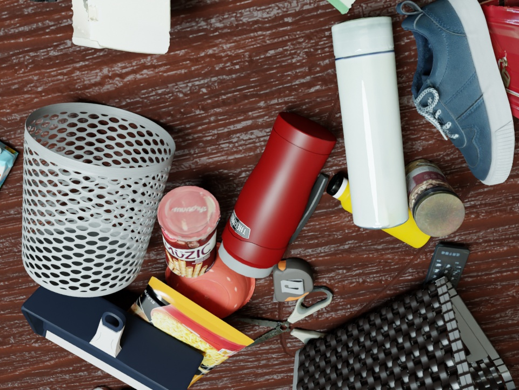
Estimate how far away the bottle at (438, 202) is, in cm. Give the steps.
Edges: (407, 165), (452, 233)
Real span across the view ≈ 9.8 cm
Span in pixels = √((452 - 407)² + (233 - 165)²) = 82 px
Focal length ≈ 500 px
Depth = focal length × real span / span in pixels = 500 × 9.8 / 82 = 59.8 cm
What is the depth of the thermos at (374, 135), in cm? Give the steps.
Edges: (360, 18), (380, 228)
Real span across the view ≈ 23.9 cm
Span in pixels = √((380 - 360)² + (228 - 18)²) = 211 px
Depth = focal length × real span / span in pixels = 500 × 23.9 / 211 = 56.6 cm
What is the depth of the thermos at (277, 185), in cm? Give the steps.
Edges: (312, 120), (237, 273)
Real span across the view ≈ 21.4 cm
Span in pixels = √((312 - 237)² + (273 - 120)²) = 170 px
Depth = focal length × real span / span in pixels = 500 × 21.4 / 170 = 62.9 cm
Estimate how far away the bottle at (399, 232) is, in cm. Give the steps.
Edges: (329, 183), (428, 240)
Real span across the view ≈ 14.8 cm
Span in pixels = √((428 - 329)² + (240 - 183)²) = 114 px
Depth = focal length × real span / span in pixels = 500 × 14.8 / 114 = 64.9 cm
